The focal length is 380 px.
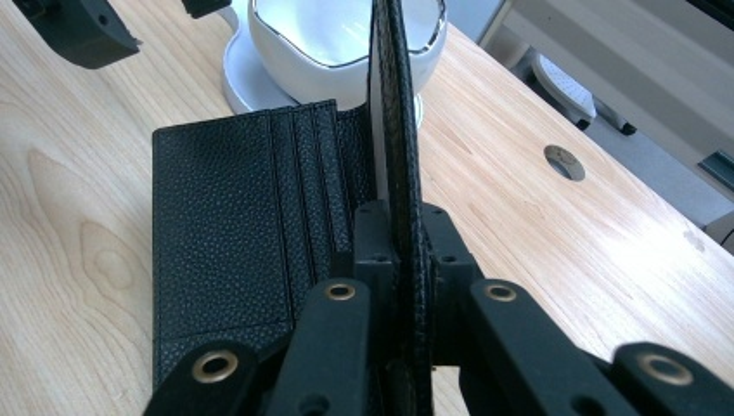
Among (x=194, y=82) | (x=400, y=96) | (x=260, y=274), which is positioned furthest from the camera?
(x=194, y=82)

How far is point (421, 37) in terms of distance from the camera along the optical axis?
9.47 inches

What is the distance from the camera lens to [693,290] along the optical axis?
334 millimetres

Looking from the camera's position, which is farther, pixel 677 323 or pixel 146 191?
pixel 677 323

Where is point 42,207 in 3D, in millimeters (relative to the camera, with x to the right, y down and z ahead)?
(-164, 0, 189)

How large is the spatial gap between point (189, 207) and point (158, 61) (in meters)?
0.18

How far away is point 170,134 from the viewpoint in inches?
6.66

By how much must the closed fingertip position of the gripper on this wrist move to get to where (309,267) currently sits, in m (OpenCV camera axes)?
(-0.032, 0.017, 0.038)

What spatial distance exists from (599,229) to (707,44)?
1.07 m

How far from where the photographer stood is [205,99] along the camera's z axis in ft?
0.89

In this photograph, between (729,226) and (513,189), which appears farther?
(729,226)

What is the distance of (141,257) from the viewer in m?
0.19

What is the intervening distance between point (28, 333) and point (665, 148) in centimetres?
149.1

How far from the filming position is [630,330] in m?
0.28

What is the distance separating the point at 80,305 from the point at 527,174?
34.3 cm

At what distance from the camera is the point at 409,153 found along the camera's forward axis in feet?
0.27

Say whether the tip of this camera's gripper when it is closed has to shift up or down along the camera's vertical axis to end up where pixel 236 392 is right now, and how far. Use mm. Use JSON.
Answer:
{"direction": "down", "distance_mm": 19}

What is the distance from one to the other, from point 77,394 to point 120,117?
0.534 feet

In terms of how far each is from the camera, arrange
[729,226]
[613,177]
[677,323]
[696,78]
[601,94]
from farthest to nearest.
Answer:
[729,226], [601,94], [696,78], [613,177], [677,323]

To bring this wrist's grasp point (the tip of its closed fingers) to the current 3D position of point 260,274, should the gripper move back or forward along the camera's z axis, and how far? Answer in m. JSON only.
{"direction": "forward", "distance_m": 0.036}

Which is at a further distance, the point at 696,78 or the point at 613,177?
the point at 696,78

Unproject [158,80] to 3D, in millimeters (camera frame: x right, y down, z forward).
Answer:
(-148, -90, 265)

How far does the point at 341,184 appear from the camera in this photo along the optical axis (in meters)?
0.17

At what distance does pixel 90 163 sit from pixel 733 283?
0.54 meters

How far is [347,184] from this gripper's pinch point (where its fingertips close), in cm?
5.8

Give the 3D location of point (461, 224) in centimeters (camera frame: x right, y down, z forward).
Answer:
(7.2, 1.3, 28.4)

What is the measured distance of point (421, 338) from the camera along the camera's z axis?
76mm
